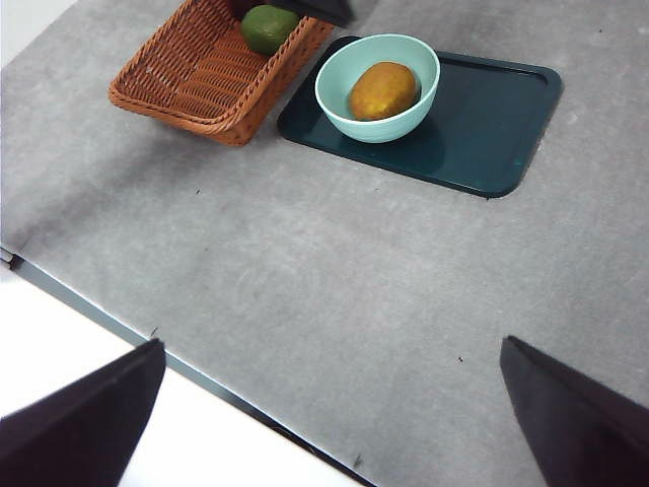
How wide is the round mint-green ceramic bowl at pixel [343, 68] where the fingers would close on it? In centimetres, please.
11.9
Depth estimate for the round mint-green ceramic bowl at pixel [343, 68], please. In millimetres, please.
473
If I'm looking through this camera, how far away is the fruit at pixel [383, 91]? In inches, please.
17.4
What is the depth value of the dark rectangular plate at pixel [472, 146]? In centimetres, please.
44.1
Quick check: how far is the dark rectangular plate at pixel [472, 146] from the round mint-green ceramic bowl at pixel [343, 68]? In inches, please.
6.1
